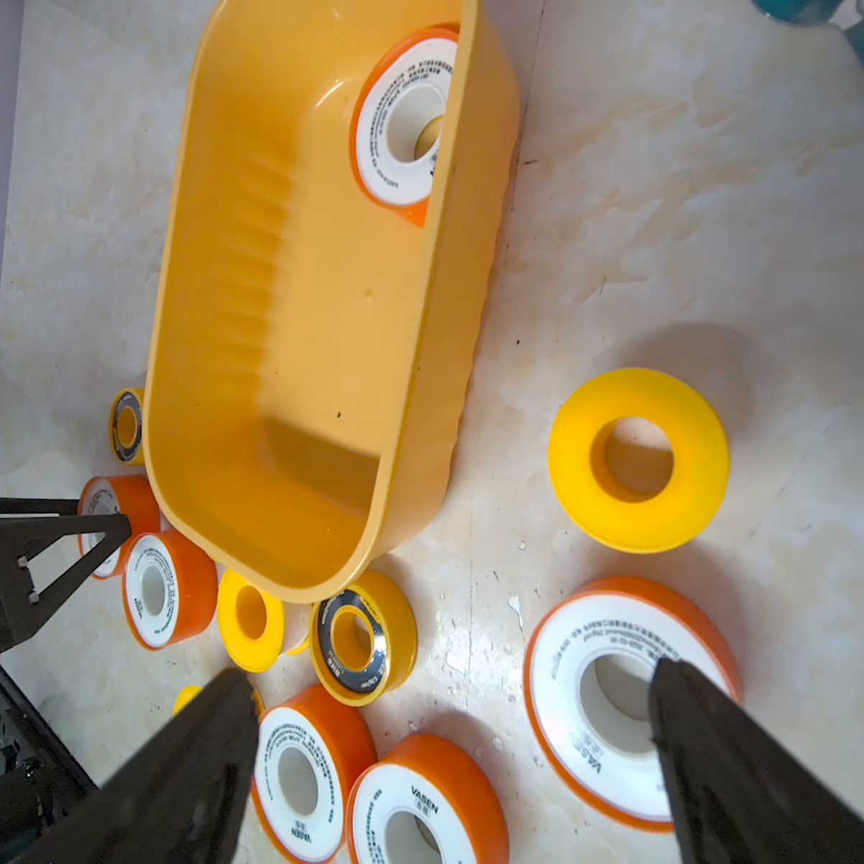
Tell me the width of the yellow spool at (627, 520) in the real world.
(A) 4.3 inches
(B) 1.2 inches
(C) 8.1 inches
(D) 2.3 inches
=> D
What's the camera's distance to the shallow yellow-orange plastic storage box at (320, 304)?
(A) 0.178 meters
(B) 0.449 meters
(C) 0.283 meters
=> C
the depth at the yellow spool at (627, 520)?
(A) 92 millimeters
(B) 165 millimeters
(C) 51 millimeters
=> B
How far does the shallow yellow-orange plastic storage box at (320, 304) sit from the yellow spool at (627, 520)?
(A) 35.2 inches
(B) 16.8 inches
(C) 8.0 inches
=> C
